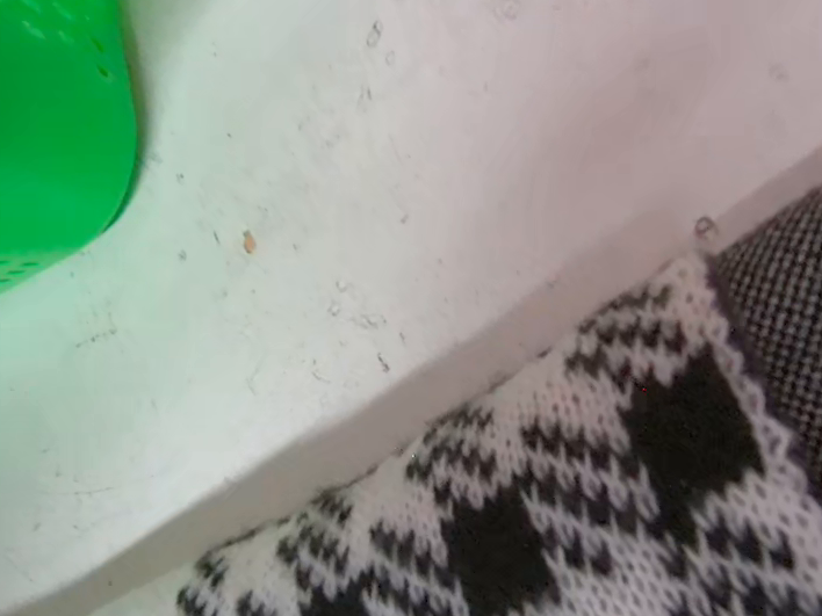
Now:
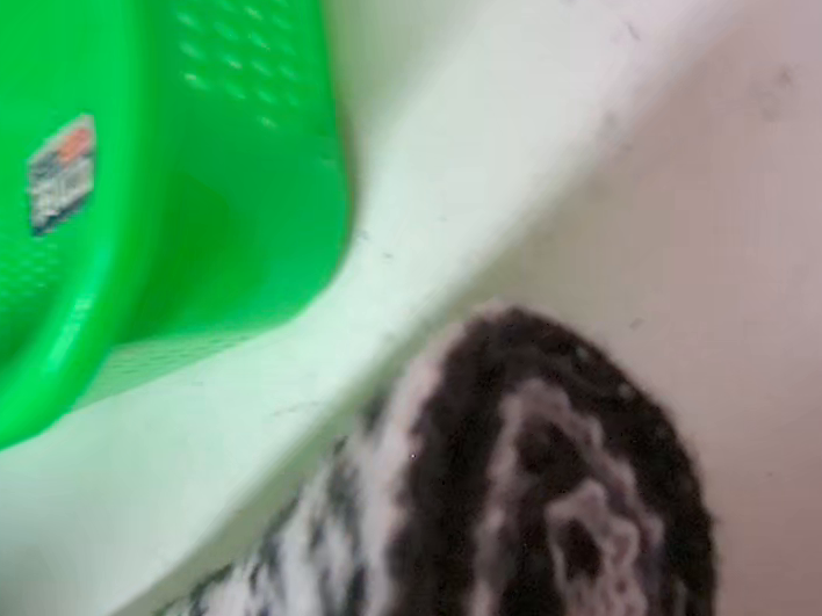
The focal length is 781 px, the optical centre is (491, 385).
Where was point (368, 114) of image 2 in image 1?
[155, 39]
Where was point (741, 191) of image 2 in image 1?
[488, 88]
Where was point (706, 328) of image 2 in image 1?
[463, 216]
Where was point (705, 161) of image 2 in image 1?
[457, 62]
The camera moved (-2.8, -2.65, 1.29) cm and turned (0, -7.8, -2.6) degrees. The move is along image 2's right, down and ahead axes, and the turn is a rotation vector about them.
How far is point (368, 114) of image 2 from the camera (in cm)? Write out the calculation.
In image 1: (155, 39)
Lens distortion: small, but non-square pixels can throw off triangulation
Depth ~ 24.1 cm
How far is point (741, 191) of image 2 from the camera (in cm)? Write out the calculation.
In image 1: (488, 88)
Lens distortion: small, but non-square pixels can throw off triangulation
Depth ~ 17.5 cm
